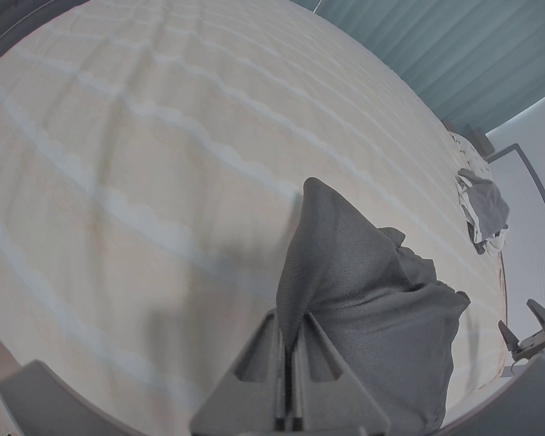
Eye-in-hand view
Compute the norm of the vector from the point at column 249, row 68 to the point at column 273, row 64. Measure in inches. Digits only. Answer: 2.0
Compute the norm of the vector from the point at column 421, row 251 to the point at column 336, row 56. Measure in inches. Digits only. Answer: 19.3
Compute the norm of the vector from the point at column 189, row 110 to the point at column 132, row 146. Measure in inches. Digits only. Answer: 2.2
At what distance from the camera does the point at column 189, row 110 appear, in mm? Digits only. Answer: 135
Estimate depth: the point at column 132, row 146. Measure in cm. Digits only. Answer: 10.7
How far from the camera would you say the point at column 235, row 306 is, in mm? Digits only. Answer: 102
